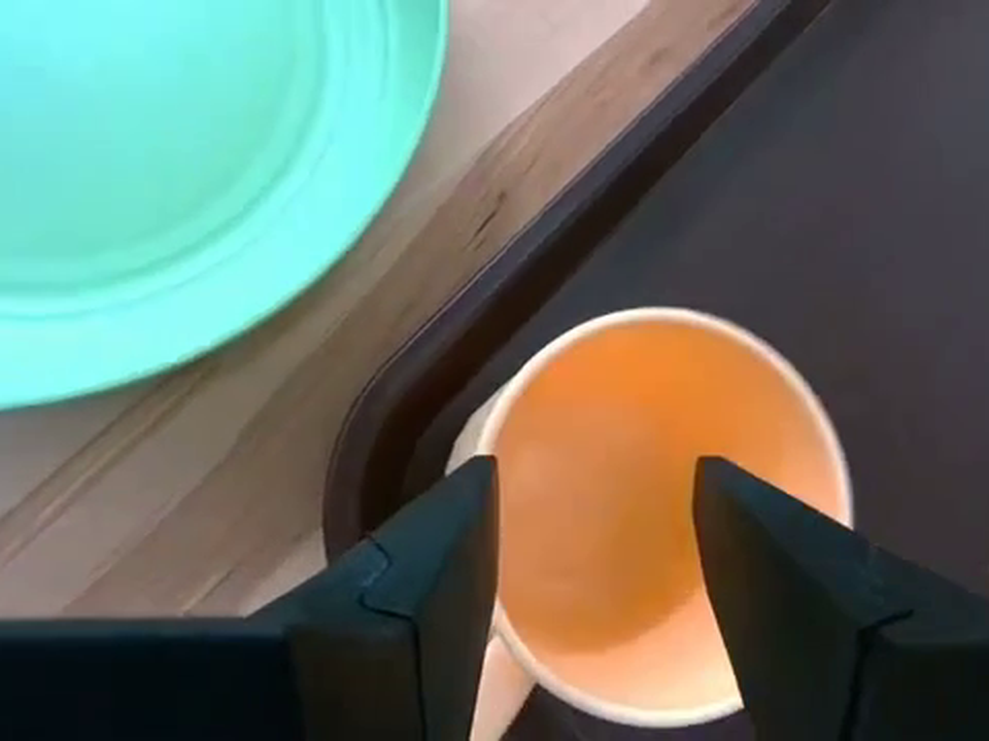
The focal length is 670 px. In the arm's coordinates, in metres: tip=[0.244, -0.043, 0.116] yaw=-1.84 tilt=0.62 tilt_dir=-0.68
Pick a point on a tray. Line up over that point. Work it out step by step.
Tray: at (899, 188)
Going straight down, the gripper lands at: (478, 506)
Offset right in the image ≈ 0.183 m
Offset up in the image ≈ 0.137 m
Image right, in the arm's axes = (cos(yaw), sin(yaw)) = (cos(-1.84), sin(-1.84)) = (-0.266, -0.964)
Image up, in the arm's axes = (-sin(yaw), cos(yaw)) = (0.964, -0.266)
Move = offset right * image right + offset up * image up = 0.183 * (-0.266, -0.964) + 0.137 * (0.964, -0.266) = (0.083, -0.213) m
Goal = tip + move = (0.244, -0.043) + (0.083, -0.213) = (0.327, -0.256) m
Length of the move = sqrt(0.083^2 + (-0.213)^2) = 0.229 m
Lined up before moving (within 0.02 m)? 0.229 >= 0.02, so no
